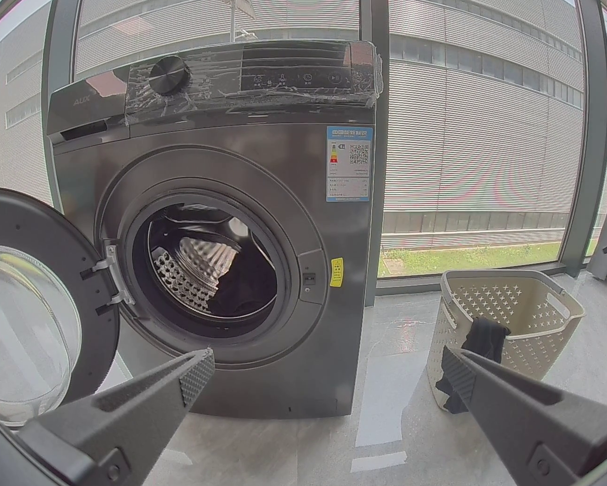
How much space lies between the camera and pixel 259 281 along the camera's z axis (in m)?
0.599

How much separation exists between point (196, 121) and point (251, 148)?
0.091 m

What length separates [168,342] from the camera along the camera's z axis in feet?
1.601

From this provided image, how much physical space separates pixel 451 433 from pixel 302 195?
28.77 inches

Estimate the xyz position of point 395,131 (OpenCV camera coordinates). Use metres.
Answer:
(0.365, -0.449, 0.876)

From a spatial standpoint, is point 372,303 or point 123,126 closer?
point 123,126

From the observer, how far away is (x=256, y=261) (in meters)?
0.643

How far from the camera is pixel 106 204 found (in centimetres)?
37.0

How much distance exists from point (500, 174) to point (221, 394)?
1.414 meters

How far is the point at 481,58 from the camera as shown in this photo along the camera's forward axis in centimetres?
72.6

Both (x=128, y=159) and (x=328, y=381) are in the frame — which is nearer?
(x=128, y=159)

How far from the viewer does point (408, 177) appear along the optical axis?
951 mm

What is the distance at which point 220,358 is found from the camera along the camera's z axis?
0.496 metres

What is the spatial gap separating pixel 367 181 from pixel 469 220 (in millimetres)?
999

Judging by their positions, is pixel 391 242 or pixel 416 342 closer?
pixel 416 342

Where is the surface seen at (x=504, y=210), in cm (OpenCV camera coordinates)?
(104.0, -15.7, 101.0)

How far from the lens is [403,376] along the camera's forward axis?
0.705m

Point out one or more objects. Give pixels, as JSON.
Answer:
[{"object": "washing machine", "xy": [249, 246]}]
